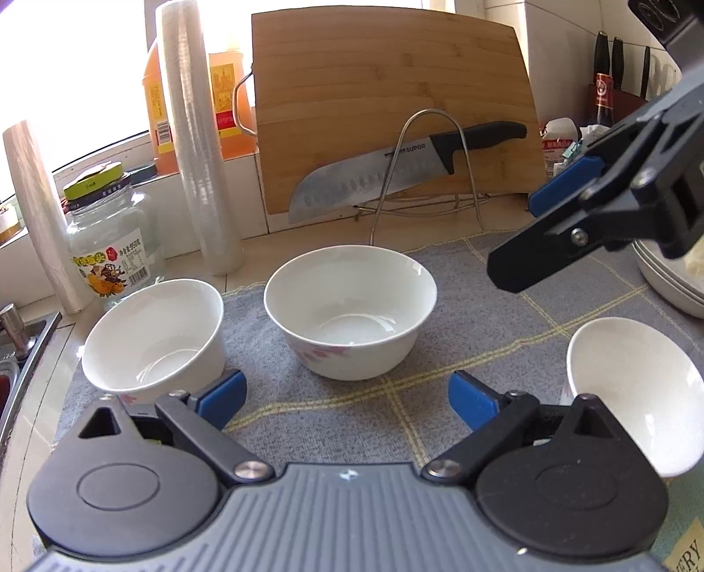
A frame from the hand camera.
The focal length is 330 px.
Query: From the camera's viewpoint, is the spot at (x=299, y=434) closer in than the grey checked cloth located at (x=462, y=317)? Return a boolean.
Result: True
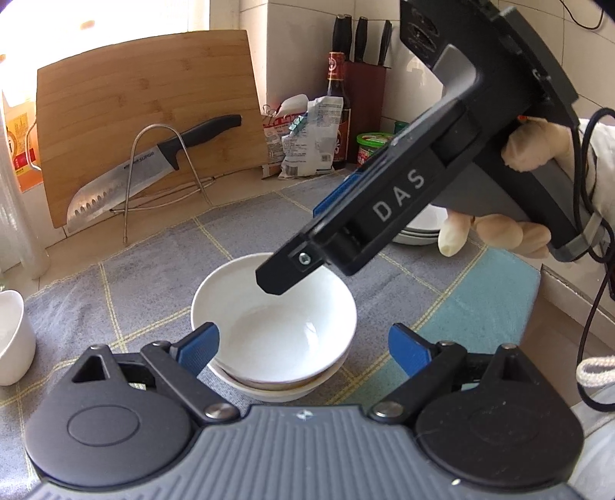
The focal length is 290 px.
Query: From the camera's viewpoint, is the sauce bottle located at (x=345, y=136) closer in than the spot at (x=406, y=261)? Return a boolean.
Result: False
